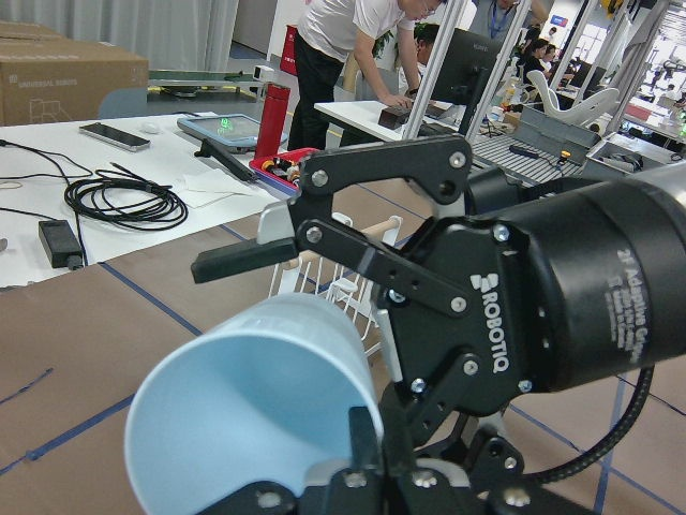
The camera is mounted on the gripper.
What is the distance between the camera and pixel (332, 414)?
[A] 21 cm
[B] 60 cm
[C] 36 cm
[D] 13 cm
[A]
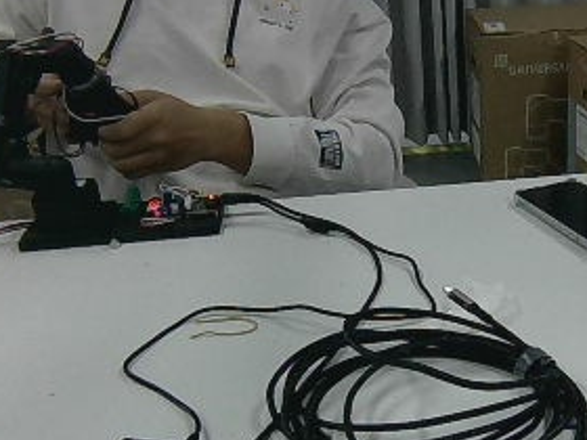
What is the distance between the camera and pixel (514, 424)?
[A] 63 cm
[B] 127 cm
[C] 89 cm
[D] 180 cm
[A]
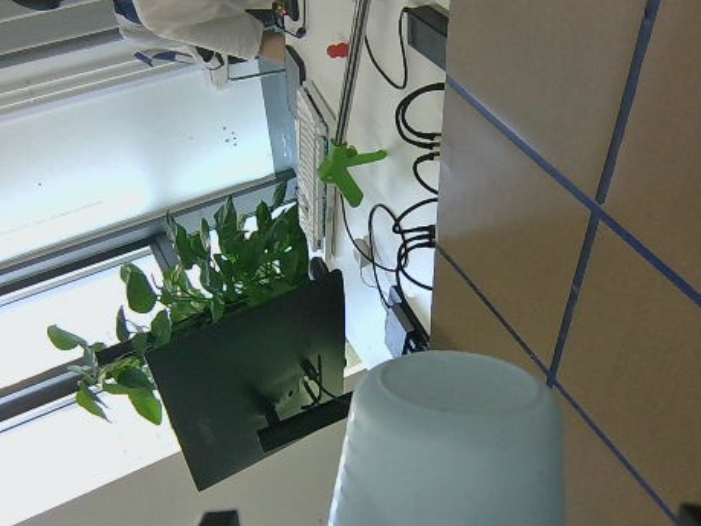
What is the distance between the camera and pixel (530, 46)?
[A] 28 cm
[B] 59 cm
[B]
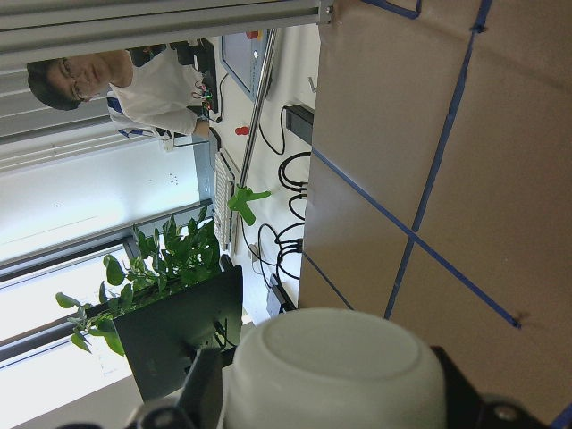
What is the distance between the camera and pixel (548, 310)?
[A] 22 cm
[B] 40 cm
[B]
